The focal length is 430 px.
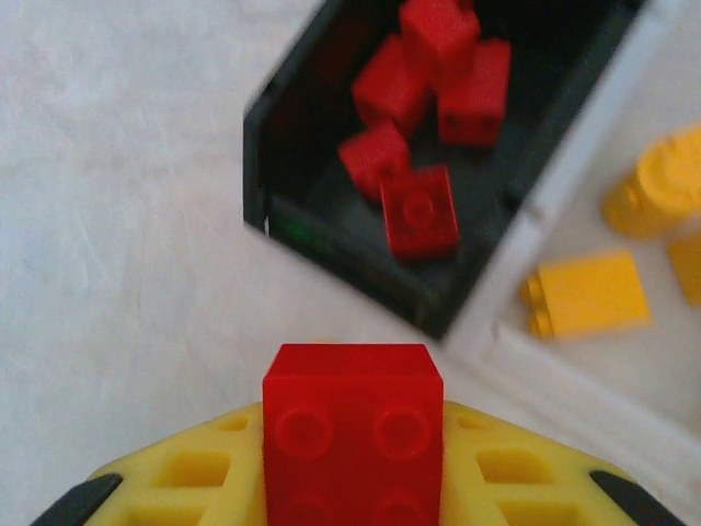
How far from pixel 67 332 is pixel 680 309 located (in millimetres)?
347

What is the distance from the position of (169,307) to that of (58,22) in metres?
0.26

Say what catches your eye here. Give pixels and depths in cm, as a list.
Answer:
- small red studded plastic brick (353, 411): 7.2 cm

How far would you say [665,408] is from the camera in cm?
19.4

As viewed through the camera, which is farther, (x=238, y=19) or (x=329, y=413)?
(x=238, y=19)

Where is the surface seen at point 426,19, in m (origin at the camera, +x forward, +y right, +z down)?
(0.193, 0.037, -0.111)

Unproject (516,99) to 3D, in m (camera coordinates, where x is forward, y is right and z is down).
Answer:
(0.240, 0.096, -0.093)

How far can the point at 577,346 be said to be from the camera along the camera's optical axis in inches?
8.14

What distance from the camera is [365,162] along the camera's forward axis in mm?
217

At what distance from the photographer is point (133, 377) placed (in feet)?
0.85

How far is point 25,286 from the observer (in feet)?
0.96

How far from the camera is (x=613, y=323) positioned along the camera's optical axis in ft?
0.58

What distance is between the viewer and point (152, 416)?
25.1cm

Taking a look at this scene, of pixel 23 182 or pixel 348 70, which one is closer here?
pixel 348 70

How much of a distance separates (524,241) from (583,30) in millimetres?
135

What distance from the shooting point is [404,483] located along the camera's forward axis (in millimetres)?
72

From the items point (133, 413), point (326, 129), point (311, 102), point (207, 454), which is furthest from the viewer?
point (133, 413)

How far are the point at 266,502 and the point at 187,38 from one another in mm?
326
